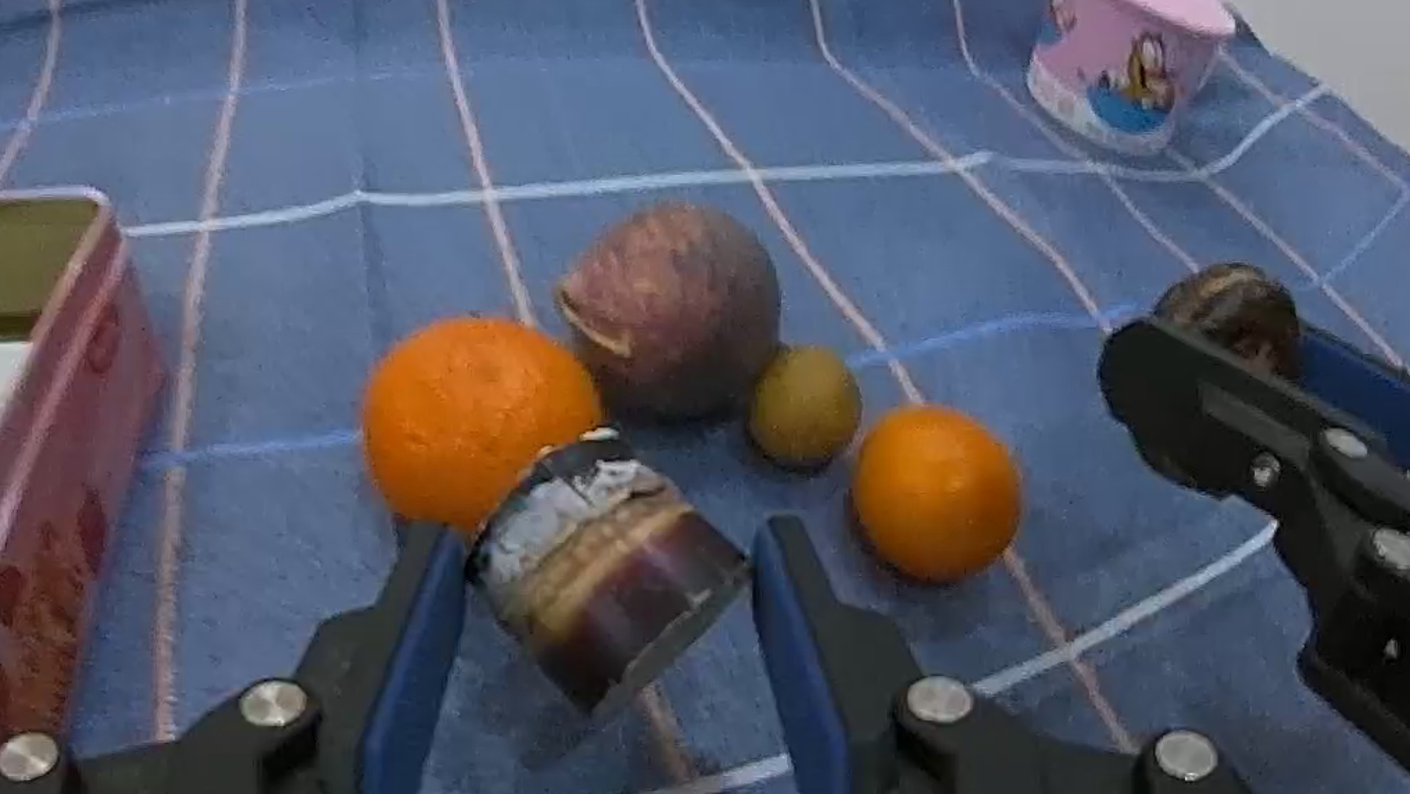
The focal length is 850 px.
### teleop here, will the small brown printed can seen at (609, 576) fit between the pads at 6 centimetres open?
yes

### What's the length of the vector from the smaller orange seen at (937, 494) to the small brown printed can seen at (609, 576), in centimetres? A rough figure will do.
roughly 8 centimetres

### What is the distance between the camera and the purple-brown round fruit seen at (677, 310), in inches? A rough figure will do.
It's roughly 7 inches from the lens.

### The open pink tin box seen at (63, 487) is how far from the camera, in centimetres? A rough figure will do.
Close to 13 centimetres.

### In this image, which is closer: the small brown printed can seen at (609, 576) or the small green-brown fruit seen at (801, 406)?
The small brown printed can, I think.

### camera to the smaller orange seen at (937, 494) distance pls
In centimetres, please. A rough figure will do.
It's 15 centimetres away.

